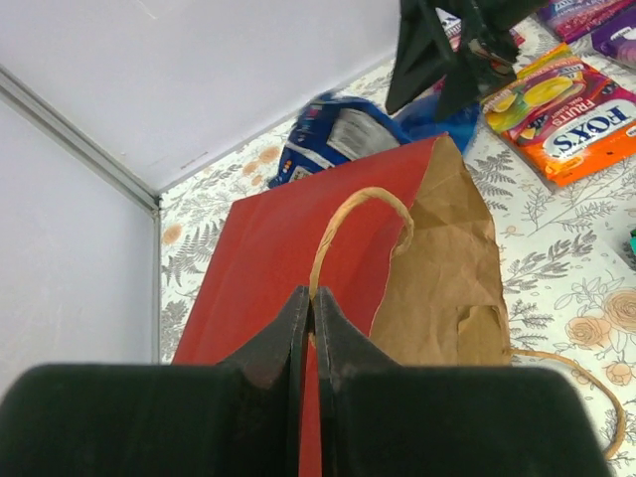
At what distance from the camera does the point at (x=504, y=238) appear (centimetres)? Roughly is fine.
The point at (x=504, y=238) sits about 41 cm away.
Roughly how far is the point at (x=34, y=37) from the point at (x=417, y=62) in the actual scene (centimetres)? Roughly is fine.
54 cm
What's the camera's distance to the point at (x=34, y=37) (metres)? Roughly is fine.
It's 0.53 m away.
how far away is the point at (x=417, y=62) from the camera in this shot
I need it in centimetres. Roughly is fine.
Estimated at 32 cm.
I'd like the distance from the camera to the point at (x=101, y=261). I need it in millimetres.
585 mm, roughly.
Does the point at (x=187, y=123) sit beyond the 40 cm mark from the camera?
Yes
